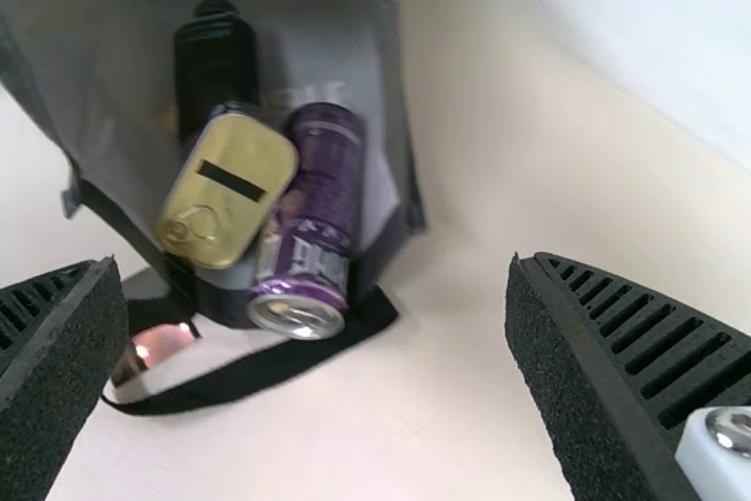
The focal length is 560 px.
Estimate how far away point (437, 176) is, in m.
0.41
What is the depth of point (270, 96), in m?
0.46
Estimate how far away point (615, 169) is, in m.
0.40
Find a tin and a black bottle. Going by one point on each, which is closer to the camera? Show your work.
Tin: at (229, 186), depth ≈ 33.5 cm
Black bottle: at (215, 67), depth ≈ 40.0 cm
Comparison: 33.5 < 40.0
Closer to the camera: tin
